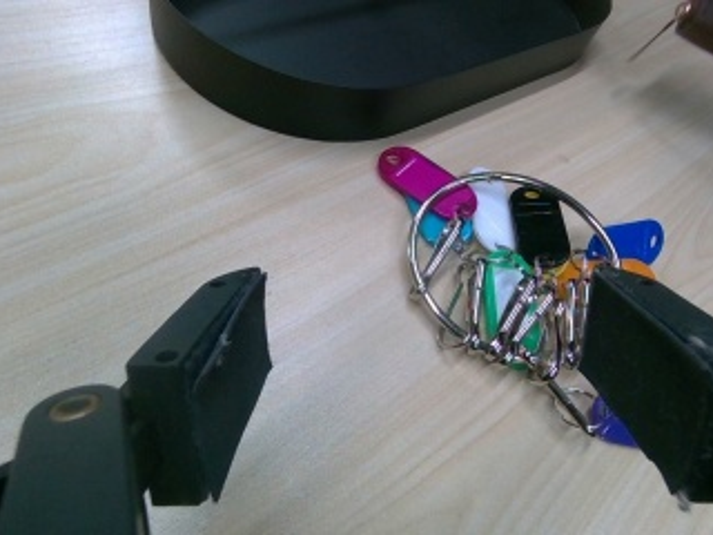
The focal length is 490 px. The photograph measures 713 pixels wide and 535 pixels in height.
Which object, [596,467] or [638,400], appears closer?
[638,400]

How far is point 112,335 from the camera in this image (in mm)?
148

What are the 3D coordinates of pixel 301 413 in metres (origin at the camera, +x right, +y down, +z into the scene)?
(-0.017, 0.045, 0.149)

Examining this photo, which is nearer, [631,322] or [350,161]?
[631,322]

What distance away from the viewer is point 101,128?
0.616 ft

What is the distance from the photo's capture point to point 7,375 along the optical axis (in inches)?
5.36

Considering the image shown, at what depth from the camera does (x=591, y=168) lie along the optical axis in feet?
0.823

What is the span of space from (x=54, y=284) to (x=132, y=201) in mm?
38

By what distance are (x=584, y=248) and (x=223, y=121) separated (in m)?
0.169

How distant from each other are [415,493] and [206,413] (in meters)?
0.095

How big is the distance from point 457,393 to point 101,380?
0.362 feet

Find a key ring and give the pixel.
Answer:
(509, 261)

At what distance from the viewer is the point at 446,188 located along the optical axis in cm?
20.1

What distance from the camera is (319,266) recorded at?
0.178 metres

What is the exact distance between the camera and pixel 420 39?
0.899 ft

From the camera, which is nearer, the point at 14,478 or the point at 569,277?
the point at 14,478

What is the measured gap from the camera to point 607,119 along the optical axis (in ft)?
0.925

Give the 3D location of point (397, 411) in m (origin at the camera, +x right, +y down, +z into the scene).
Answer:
(0.014, 0.047, 0.156)
